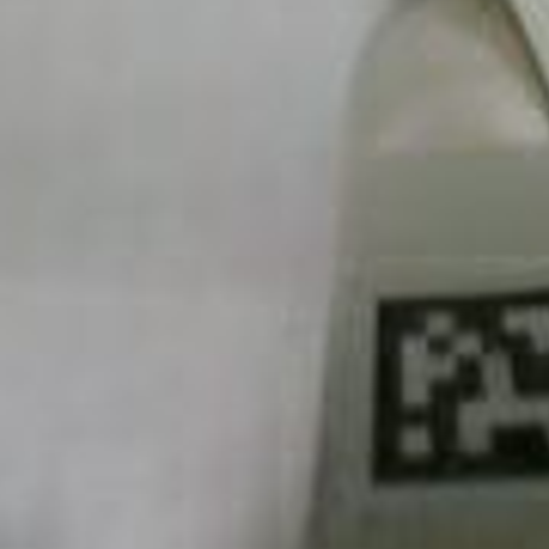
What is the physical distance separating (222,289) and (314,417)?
0.02m

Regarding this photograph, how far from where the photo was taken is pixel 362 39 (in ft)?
0.48

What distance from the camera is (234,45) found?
0.15m

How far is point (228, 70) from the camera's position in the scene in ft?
0.49

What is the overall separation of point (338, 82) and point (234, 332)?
0.03m

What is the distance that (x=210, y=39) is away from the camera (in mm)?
148

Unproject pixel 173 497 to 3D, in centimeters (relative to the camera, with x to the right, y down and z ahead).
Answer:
(-1.6, 2.1, 16.6)

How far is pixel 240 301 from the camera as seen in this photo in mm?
157

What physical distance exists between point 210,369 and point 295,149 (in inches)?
1.01

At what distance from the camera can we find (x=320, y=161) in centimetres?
15.1

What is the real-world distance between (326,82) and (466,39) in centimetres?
2.7

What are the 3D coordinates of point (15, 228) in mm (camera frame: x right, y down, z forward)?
(-39, -4, 157)

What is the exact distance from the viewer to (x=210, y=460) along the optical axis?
0.16 m

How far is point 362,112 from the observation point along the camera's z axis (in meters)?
0.14

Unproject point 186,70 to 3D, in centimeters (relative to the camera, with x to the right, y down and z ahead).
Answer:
(-1.3, -1.7, 14.9)

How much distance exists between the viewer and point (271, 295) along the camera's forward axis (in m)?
0.16

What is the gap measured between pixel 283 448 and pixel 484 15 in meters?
0.05
